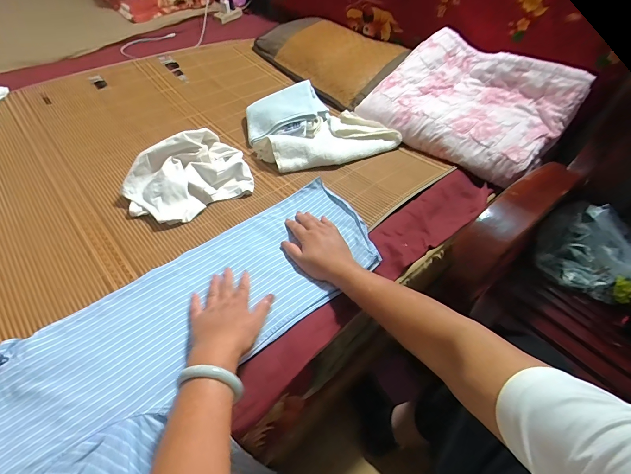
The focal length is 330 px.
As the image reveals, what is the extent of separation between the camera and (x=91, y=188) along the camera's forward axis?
70.0cm

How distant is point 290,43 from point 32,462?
48.93 inches

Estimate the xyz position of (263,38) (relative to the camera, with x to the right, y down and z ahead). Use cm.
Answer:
(-19.4, -74.3, 124.0)

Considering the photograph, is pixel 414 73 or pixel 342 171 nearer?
pixel 342 171

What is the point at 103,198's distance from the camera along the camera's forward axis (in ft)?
2.226

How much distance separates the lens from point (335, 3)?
125.5 cm

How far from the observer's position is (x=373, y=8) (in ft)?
3.722

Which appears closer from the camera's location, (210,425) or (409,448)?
(210,425)

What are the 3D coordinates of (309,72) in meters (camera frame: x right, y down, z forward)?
(-0.020, -0.528, 1.063)

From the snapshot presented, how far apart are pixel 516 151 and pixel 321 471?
0.816 metres

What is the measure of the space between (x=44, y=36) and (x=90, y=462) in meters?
1.626

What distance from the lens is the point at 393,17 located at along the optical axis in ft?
3.613

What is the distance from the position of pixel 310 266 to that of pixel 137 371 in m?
0.292

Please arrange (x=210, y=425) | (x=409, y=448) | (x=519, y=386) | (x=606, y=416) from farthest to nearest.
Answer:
(x=409, y=448)
(x=210, y=425)
(x=519, y=386)
(x=606, y=416)

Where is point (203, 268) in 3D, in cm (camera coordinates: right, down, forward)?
(-19.0, 5.4, 55.9)

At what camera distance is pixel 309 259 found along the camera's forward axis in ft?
1.865

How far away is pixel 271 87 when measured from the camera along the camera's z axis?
1047 millimetres

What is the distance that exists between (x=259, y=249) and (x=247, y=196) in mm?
163

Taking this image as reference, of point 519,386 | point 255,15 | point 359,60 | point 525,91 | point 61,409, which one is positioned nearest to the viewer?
point 519,386

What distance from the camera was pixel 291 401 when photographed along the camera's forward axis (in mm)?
537

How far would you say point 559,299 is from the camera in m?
0.720

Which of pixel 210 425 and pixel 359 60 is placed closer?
pixel 210 425

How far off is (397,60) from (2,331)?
110.6cm
